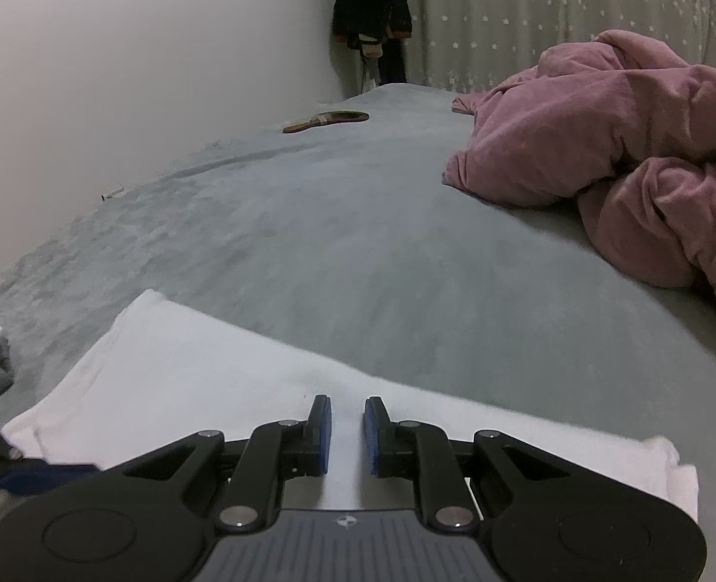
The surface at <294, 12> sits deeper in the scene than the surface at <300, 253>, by 1.264 m.
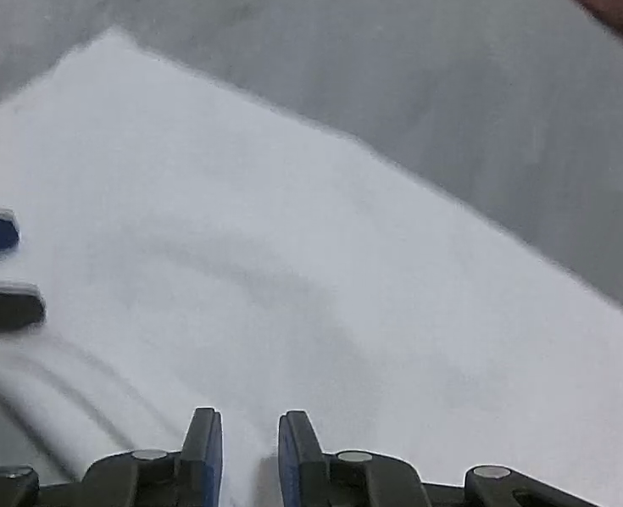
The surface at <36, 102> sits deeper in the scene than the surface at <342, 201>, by 0.047 m.
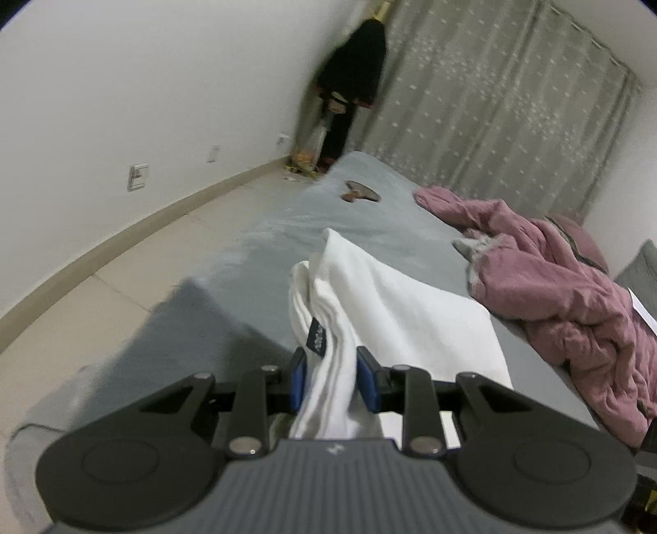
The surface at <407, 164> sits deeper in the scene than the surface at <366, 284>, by 2.203 m.
